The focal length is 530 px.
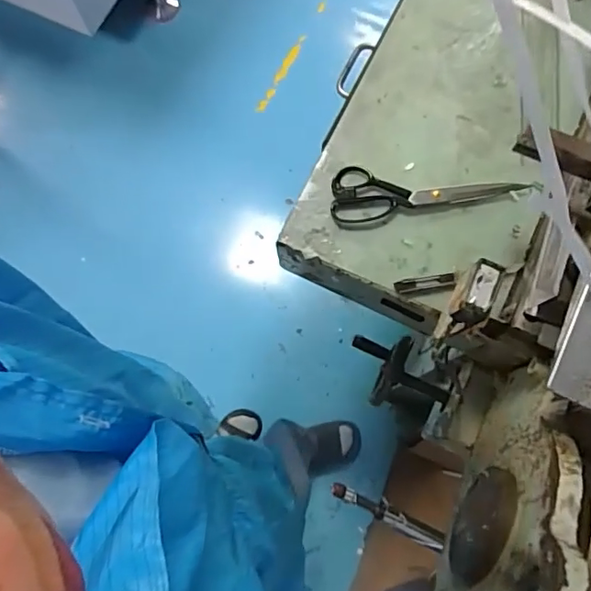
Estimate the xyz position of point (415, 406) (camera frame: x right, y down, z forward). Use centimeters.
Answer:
(32.2, 29.7, 143.9)

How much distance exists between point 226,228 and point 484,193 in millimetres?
1069

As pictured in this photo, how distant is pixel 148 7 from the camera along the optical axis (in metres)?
1.713

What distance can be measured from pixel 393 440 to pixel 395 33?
105.0 centimetres

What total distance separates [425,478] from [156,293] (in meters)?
0.941

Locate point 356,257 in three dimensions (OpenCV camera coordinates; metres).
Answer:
(0.077, -0.048, 0.677)

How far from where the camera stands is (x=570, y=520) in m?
0.453

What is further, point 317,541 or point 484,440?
point 317,541

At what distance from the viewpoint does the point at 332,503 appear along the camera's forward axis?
1.422 m

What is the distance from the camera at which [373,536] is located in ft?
4.908

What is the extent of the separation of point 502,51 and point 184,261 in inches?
44.30

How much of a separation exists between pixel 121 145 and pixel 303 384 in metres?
0.972

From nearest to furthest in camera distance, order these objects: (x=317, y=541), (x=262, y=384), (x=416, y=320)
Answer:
(x=416, y=320), (x=317, y=541), (x=262, y=384)

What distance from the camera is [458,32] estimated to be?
754 mm

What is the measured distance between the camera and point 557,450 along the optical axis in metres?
0.500

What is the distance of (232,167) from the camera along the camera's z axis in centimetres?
173.7

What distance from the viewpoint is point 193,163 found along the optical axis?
68.58 inches

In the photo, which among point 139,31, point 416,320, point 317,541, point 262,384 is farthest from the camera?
point 139,31

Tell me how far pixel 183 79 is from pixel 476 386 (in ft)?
4.802

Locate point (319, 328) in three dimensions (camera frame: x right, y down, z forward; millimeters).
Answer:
(69, 93, 1521)

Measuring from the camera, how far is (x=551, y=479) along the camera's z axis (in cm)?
48.0

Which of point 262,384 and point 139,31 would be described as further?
point 139,31

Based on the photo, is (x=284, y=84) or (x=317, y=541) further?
(x=284, y=84)
